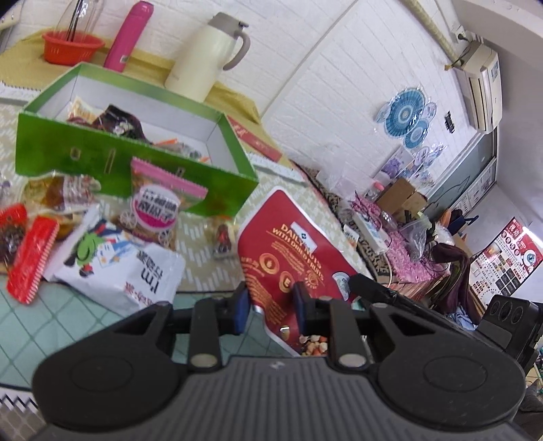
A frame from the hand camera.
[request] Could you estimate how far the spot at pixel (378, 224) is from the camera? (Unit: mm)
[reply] 1191 millimetres
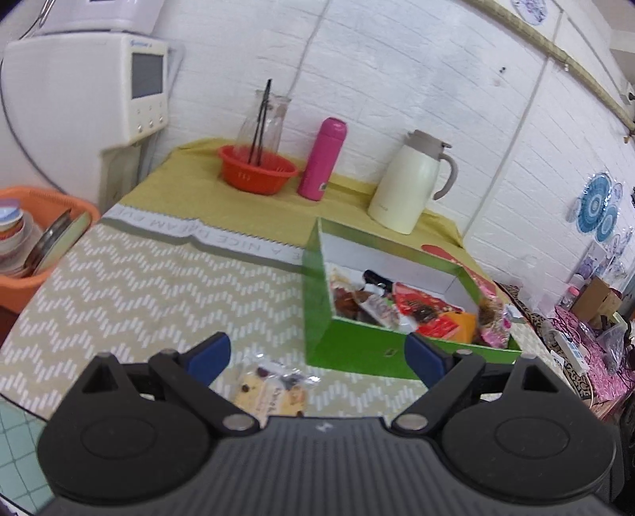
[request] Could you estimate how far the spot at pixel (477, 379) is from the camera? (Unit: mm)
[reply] 81 millimetres
